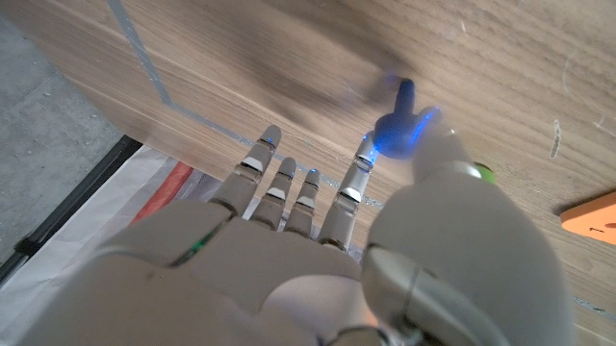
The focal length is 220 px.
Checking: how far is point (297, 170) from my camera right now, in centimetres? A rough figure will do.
33 centimetres.
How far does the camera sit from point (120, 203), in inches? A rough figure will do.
19 inches.
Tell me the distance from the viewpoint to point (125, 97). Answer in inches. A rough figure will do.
14 inches.
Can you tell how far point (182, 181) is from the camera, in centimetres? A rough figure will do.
52 centimetres.
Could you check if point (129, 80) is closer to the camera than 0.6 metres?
Yes.
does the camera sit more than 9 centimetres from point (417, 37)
Yes.
